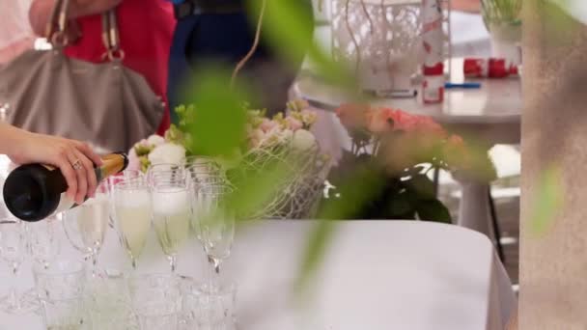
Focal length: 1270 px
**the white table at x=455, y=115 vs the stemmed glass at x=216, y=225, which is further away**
the white table

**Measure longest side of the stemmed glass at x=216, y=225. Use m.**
0.19 metres

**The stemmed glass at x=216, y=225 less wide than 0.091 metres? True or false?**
true

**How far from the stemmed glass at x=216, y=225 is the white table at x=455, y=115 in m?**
1.12 metres

